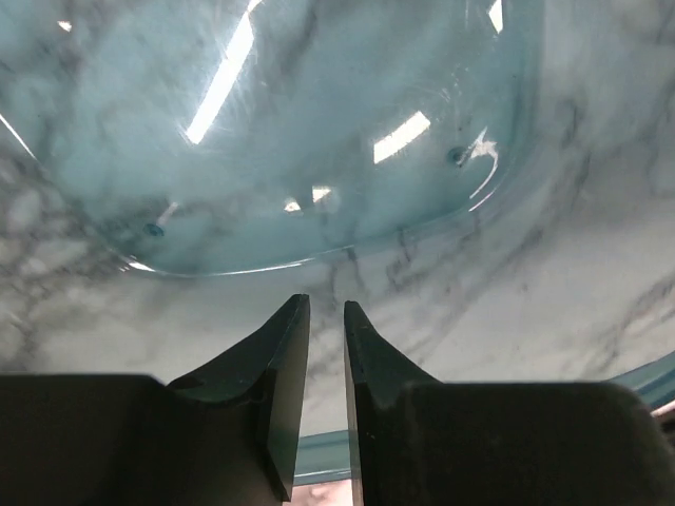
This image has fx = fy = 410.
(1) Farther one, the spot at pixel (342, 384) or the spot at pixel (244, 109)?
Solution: spot at pixel (342, 384)
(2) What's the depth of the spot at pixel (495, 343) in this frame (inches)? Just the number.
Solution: 8.5
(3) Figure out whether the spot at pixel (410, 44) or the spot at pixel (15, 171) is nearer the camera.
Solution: spot at pixel (410, 44)
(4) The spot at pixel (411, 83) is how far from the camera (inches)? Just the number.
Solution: 5.6
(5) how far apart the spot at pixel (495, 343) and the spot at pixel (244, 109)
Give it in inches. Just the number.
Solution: 6.6
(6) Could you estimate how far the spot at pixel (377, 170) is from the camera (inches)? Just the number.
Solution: 6.4
